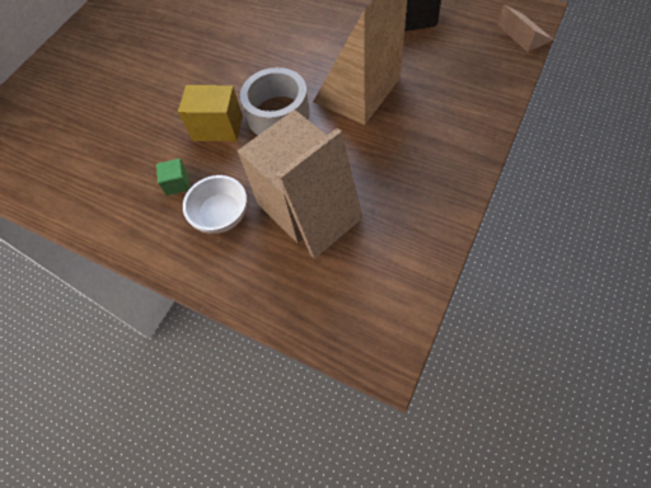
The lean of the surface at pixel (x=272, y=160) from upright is 90°.
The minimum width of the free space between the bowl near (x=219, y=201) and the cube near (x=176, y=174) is 0.8 in.
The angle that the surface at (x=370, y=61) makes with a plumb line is 0°.
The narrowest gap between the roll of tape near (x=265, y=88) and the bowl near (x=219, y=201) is 3.9 in.
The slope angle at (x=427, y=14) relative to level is 90°.
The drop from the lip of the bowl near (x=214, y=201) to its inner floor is 0.9 in.
